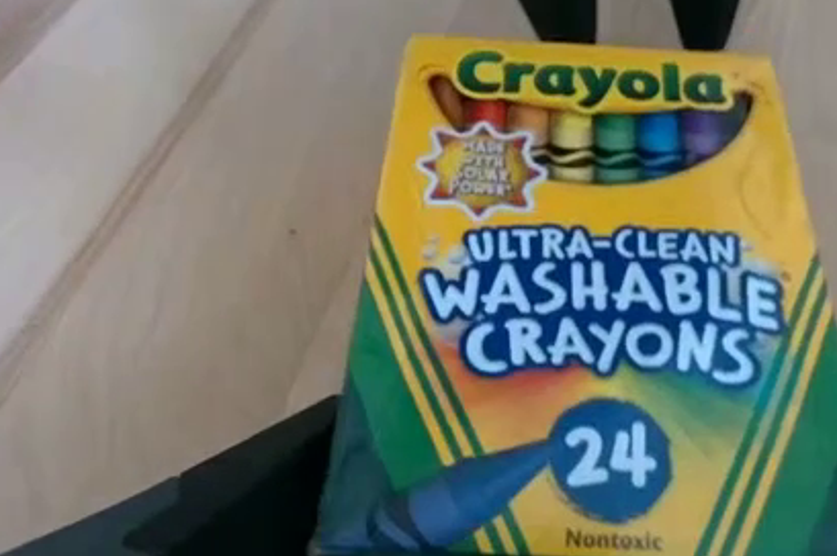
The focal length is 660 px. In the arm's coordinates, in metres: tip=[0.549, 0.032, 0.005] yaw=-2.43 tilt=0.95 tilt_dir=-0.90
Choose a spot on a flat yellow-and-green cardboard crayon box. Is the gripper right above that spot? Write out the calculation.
Flat yellow-and-green cardboard crayon box: at (598, 313)
Spot straight below the gripper: (580, 417)
Error right in the image ≈ 0.000 m
Error up in the image ≈ 0.008 m
Image right, in the arm's axes = (cos(yaw), sin(yaw)) = (cos(-2.43), sin(-2.43)) = (-0.757, -0.653)
Image up, in the arm's axes = (-sin(yaw), cos(yaw)) = (0.653, -0.757)
Move = error right × image right + error up × image up = 0.000 × (-0.757, -0.653) + 0.008 × (0.653, -0.757) = (0.005, -0.006) m
Goal = tip + move = (0.549, 0.032) + (0.005, -0.006) = (0.554, 0.026) m
Length of the move = √(0.005² + (-0.006)²) = 0.008 m
Lined up (within 0.02 m)? 0.008 < 0.02, so yes
